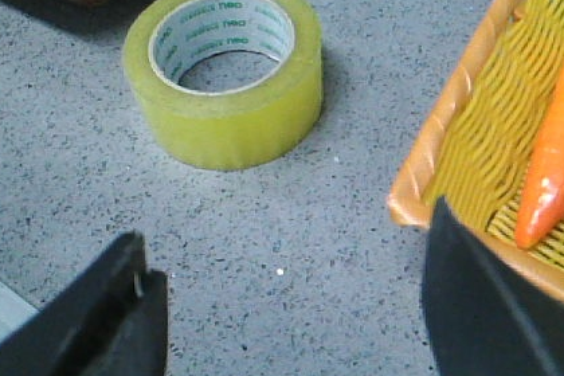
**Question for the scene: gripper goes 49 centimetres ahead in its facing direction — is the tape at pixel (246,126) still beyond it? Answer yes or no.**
no

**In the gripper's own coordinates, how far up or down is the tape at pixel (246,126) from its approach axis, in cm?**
down by 6.5

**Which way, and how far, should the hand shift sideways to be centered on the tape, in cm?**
left by 2.0

